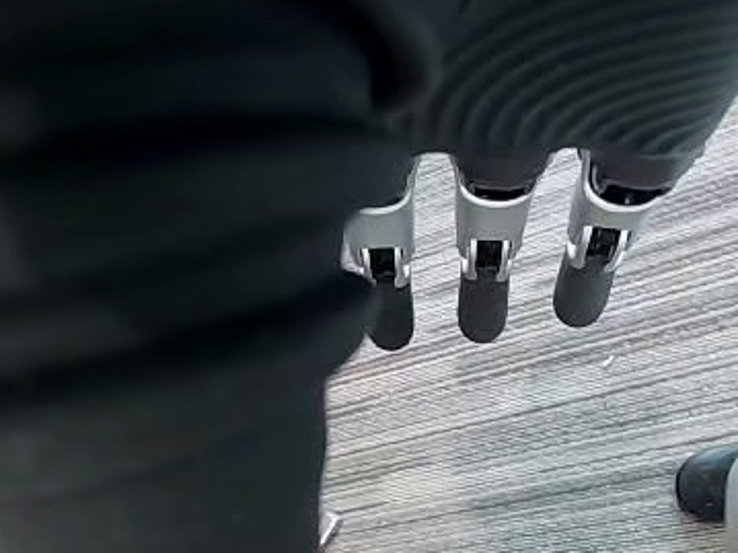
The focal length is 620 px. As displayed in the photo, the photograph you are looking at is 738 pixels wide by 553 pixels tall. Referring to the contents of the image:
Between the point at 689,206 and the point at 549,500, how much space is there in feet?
1.002

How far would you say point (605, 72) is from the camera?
72 mm

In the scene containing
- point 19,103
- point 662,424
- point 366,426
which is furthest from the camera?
point 366,426

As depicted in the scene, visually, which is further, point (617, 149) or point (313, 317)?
point (617, 149)

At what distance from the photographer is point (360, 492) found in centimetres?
64.8

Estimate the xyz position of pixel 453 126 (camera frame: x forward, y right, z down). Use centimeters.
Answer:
(7.8, 1.0, -1.8)

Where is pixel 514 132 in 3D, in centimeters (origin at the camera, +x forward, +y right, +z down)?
(8.1, 1.9, -1.8)

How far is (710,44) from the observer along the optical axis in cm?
7.0

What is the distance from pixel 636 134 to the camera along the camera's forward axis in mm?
88

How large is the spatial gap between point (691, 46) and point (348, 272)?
0.046 m

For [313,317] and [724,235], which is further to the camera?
[724,235]

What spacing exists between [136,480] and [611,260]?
0.134 metres

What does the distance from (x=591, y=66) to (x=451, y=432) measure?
579mm

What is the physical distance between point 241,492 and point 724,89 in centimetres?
7.8

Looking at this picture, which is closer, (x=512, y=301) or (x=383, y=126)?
(x=383, y=126)

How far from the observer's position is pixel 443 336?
2.142 ft

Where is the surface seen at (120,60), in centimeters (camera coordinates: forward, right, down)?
(4.5, -1.6, -1.4)

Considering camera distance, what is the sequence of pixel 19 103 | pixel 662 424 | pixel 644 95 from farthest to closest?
pixel 662 424 > pixel 644 95 > pixel 19 103

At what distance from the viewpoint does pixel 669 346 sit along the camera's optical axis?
1.767 feet

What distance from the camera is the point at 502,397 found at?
60.2 centimetres

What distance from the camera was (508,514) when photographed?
564mm

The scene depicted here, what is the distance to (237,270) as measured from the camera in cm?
5.4

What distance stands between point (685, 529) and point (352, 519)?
0.333m
